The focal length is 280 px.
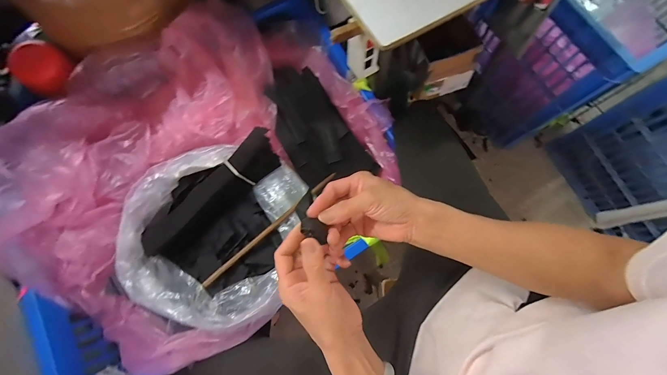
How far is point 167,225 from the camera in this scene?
2.049 feet

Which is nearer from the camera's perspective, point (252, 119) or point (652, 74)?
point (252, 119)

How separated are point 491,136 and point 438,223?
905 mm

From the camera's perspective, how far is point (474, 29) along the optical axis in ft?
2.859

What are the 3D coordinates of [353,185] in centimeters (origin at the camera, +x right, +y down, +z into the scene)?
(2.3, -0.3, 32.6)

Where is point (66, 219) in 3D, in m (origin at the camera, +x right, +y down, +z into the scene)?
(-0.566, 0.068, 0.602)

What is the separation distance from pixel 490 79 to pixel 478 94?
76mm

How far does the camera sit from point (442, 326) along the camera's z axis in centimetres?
36.1

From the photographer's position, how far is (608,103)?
44.85 inches

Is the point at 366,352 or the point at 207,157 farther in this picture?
the point at 207,157

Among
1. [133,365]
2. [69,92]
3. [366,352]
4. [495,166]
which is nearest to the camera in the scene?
[366,352]

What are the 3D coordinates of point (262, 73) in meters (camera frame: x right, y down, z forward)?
(-0.164, -0.264, 0.658)

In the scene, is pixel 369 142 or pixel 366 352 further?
pixel 369 142

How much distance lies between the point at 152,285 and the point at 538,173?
1209mm

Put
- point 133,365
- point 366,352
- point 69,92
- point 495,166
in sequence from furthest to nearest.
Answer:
1. point 495,166
2. point 69,92
3. point 133,365
4. point 366,352

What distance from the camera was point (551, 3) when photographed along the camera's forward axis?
60.5 cm

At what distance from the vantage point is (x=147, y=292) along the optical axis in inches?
20.89

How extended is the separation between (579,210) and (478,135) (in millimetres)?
422

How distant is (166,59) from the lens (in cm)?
62.4

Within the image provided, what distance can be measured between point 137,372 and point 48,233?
1.136 feet

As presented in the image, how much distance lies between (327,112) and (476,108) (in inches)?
26.41

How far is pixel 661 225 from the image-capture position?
81.4cm

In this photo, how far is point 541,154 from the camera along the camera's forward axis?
3.377ft
